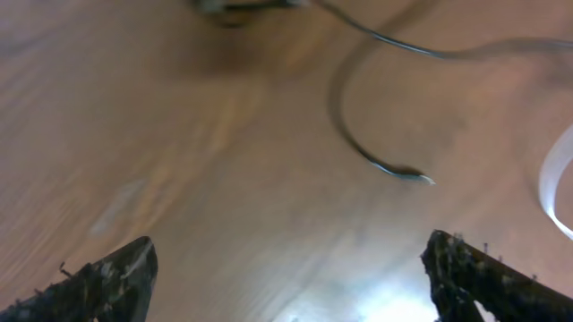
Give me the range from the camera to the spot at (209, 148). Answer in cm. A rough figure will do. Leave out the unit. 32
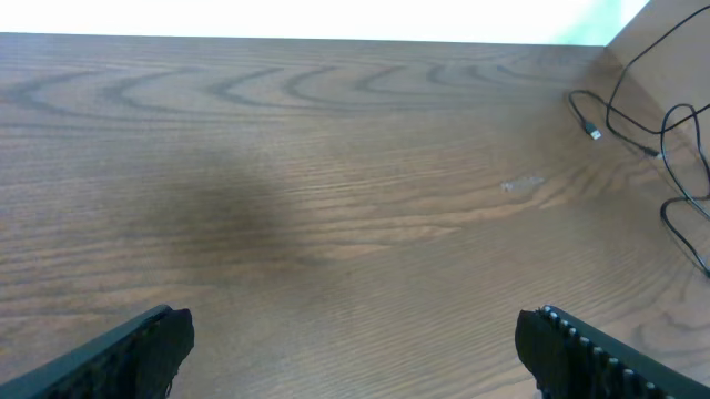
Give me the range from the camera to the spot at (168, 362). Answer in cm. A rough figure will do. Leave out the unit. 8
